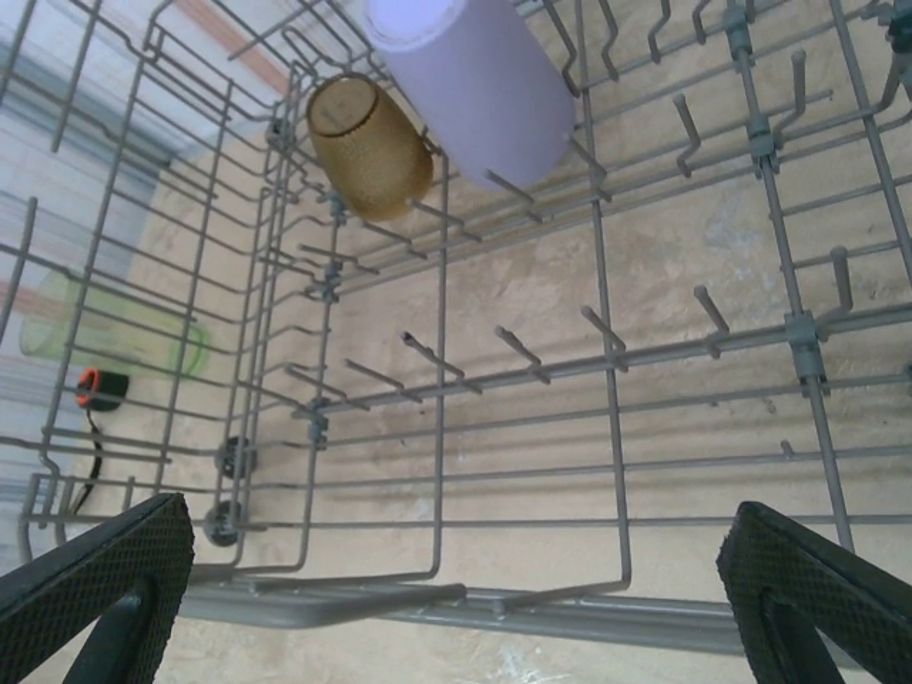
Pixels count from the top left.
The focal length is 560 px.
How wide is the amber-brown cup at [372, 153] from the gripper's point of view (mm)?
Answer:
About 63 millimetres
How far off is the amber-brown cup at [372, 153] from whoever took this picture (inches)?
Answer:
About 13.8 inches
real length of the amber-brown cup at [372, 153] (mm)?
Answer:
About 95 millimetres
